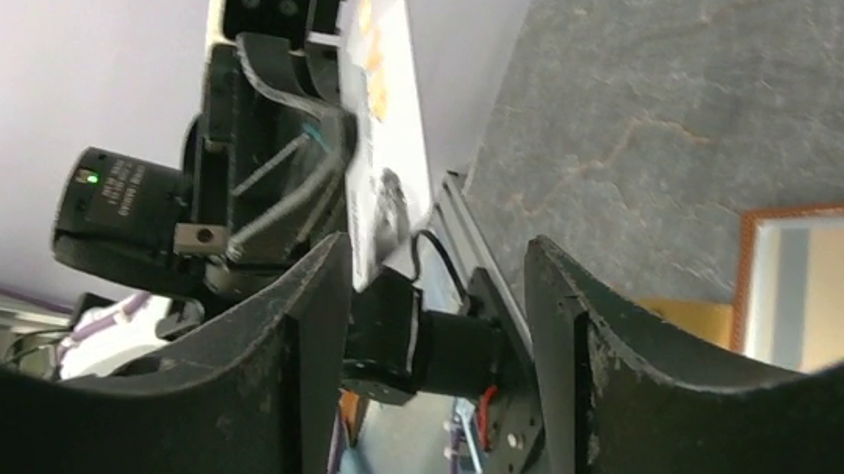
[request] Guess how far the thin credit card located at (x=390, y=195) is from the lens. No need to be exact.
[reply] 143 mm
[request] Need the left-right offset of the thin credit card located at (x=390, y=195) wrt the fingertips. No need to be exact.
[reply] left by 10 mm
